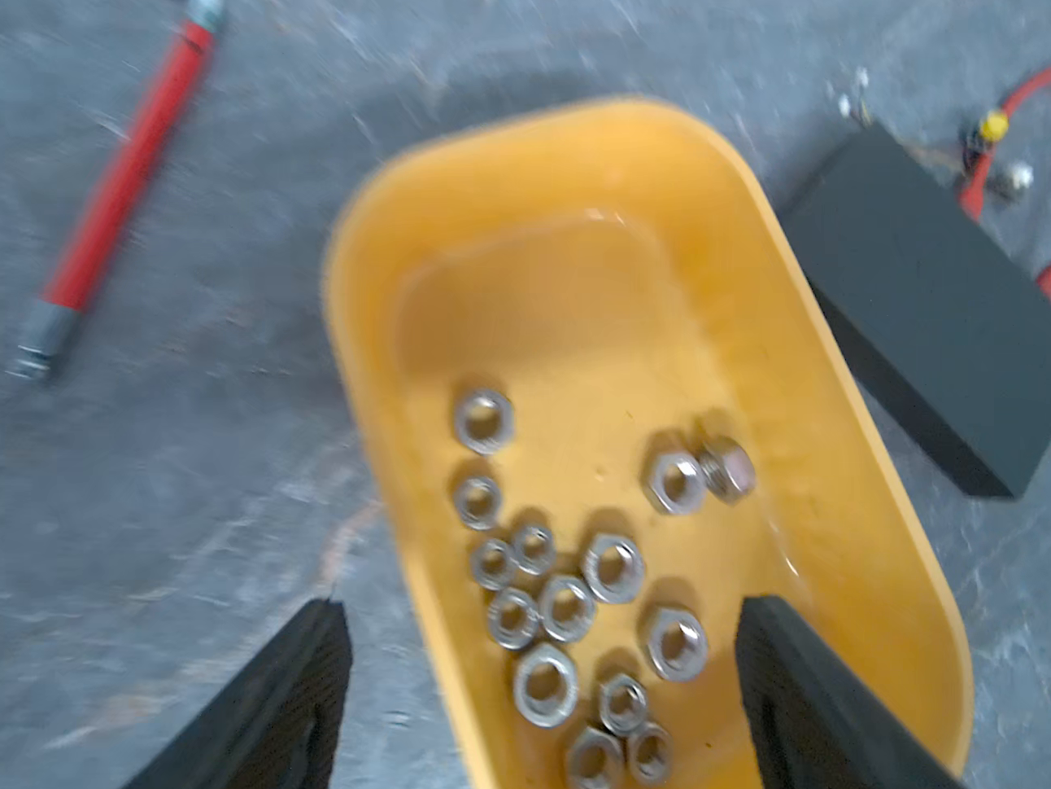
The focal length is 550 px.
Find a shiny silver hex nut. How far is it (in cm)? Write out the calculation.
Pixel: (544, 669)
Edges: (512, 685), (577, 685)
Size in the image = 577 − 512 = 65 px
True size ≈ 2.5 cm
Distance = focal length × true size / size in the image = 550 × 2.5 / 65 = 21.2 cm
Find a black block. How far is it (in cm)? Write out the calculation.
Pixel: (961, 347)
Edges: (807, 184), (1049, 441)
Size in the image = √((1049 − 807)² + (441 − 184)²) = 353 px
True size ≈ 16.4 cm
Distance = focal length × true size / size in the image = 550 × 16.4 / 353 = 25.6 cm
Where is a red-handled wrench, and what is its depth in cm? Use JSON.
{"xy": [62, 303], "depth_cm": 20.6}
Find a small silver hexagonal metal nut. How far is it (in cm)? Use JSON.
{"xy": [674, 632], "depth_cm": 22.5}
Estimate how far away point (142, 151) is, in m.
0.226
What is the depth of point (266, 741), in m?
0.073
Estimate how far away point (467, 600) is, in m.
0.210
